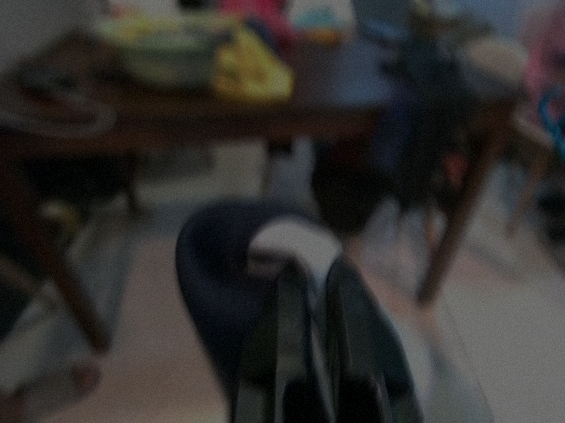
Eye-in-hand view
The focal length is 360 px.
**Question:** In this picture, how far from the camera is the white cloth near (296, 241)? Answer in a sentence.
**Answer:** I'd estimate 96mm.

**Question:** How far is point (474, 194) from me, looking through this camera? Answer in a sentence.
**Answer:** It's 805mm away.

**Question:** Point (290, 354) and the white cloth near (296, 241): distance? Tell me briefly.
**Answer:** ~34mm

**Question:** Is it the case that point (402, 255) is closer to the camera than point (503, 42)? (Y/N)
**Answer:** N

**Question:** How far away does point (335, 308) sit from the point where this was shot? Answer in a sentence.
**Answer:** It's roughly 79mm from the lens.

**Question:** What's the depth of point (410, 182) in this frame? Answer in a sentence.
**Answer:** Point (410, 182) sits about 724mm away.

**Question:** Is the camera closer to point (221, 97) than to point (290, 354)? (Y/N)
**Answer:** N

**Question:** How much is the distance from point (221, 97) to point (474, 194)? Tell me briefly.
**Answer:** Roughly 589mm in a straight line.

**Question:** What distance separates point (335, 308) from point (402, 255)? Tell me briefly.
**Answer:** Roughly 1156mm in a straight line.

